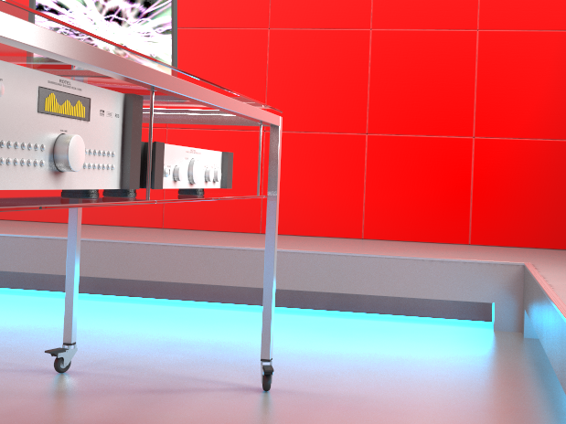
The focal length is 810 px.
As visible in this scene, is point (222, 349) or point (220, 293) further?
point (220, 293)

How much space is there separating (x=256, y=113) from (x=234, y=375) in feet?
2.49

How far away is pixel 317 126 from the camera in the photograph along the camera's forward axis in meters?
3.87

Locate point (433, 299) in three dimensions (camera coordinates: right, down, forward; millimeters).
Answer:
(594, 343, 3187)

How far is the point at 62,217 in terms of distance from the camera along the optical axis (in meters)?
4.18

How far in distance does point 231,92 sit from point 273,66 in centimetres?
238

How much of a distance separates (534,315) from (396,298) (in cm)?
84

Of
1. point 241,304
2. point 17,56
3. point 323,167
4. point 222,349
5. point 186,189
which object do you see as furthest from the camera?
point 323,167

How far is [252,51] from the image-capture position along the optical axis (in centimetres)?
394

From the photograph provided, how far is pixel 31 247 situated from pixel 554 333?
2202mm

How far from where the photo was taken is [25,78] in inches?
36.9

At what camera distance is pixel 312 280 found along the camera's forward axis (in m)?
3.09

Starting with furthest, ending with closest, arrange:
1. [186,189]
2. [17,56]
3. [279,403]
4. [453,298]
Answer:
[453,298] → [279,403] → [186,189] → [17,56]

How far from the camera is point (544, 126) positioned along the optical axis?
3.64 meters

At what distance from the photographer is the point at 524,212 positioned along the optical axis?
12.1ft

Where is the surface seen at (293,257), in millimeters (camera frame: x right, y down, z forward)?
(43, 171, 3102)

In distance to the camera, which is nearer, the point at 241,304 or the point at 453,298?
the point at 453,298

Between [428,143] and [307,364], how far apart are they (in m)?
1.74

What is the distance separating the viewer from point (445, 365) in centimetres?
235

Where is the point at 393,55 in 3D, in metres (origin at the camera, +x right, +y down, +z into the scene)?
(0.52, -0.74, 3.78)

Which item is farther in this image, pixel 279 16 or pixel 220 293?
pixel 279 16

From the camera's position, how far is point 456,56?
372cm

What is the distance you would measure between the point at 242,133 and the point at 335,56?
0.59 metres
